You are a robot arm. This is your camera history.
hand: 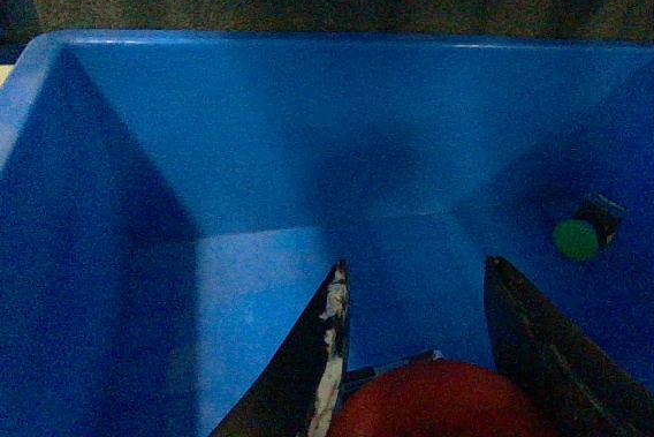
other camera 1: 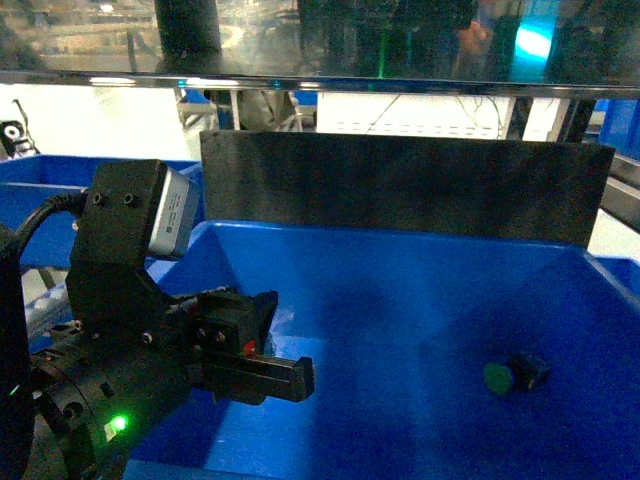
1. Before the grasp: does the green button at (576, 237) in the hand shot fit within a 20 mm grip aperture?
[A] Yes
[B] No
B
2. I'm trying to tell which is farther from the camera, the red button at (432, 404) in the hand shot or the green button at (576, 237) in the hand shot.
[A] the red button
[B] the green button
B
